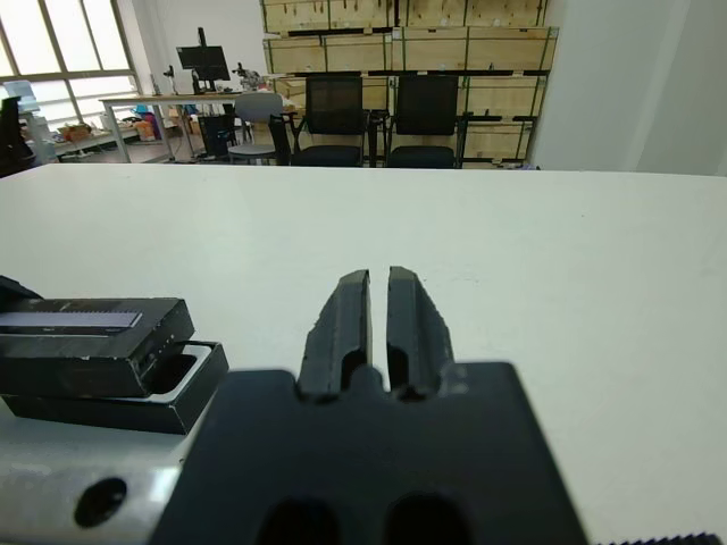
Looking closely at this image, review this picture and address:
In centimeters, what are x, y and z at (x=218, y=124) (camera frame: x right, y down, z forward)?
(-145.9, -155.5, 313.3)

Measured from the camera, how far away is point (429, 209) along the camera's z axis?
0.449m

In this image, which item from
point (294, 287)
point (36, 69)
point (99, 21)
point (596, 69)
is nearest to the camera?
point (294, 287)

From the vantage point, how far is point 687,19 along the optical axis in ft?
5.770

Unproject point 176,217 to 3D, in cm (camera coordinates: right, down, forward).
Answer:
(-25.8, -9.6, 43.8)

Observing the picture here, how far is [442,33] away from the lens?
236.2 centimetres

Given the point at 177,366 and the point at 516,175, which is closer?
the point at 177,366

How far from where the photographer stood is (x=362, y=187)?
0.535 m

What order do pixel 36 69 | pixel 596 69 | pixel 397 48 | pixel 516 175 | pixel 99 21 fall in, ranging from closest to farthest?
pixel 516 175, pixel 596 69, pixel 397 48, pixel 36 69, pixel 99 21

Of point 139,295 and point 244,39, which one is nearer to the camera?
point 139,295

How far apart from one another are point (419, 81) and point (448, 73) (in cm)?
29.8

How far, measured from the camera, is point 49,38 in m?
3.162

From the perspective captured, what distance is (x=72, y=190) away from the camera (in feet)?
1.778

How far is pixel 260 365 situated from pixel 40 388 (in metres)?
0.108

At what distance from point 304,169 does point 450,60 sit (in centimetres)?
239.4

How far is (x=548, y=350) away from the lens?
0.744 ft

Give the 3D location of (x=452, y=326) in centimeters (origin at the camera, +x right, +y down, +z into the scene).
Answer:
(5.7, 2.6, 24.7)

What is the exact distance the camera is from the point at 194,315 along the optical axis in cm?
26.2

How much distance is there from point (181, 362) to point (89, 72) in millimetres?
5229

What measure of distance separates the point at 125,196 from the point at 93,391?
0.467 meters

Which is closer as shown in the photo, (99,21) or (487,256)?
(487,256)

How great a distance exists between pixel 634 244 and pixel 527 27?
270.0 centimetres

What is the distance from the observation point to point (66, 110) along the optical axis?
347.2cm
